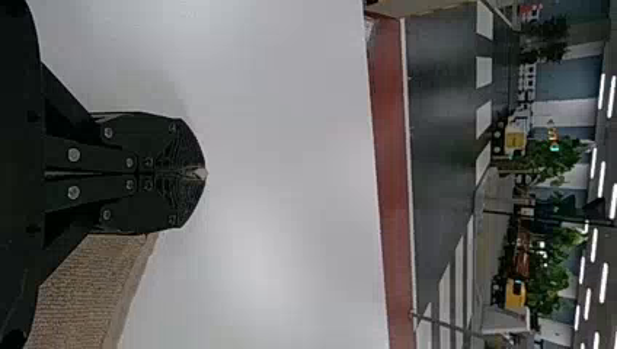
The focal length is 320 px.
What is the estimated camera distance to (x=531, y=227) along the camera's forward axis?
37.990 feet

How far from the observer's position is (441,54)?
378.0 cm

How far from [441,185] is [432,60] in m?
1.56

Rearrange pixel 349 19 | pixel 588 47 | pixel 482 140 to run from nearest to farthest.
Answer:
pixel 349 19
pixel 482 140
pixel 588 47

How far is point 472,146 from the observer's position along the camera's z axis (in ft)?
18.45

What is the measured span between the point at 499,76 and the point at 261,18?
9501 mm

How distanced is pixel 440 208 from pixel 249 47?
13.728 ft

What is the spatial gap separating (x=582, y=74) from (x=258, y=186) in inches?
617.43

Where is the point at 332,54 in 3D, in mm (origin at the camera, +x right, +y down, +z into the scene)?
(27, -133, 353)

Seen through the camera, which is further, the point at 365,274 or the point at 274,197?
the point at 365,274

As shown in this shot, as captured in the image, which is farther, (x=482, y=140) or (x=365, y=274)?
(x=482, y=140)

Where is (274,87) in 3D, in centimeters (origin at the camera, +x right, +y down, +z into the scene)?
(-3.1, -7.8, 28.7)

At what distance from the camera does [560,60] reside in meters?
11.79

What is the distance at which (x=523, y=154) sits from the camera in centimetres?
762.8

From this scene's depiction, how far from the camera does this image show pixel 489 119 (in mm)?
7111

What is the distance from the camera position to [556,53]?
11.53 meters

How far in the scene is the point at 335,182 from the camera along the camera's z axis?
0.38m

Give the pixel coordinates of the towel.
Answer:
(93, 290)
